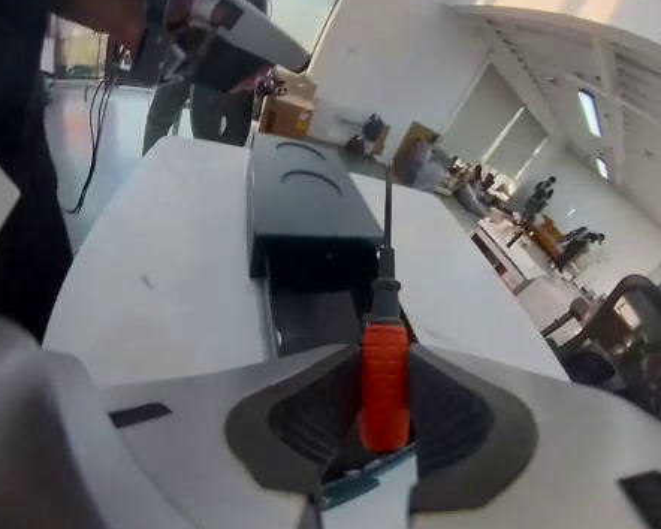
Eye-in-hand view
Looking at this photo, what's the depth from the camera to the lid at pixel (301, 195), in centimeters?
27.3 cm
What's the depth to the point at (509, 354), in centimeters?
29.0 cm
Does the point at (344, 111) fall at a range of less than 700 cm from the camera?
yes
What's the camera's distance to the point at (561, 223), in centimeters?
370.8 cm
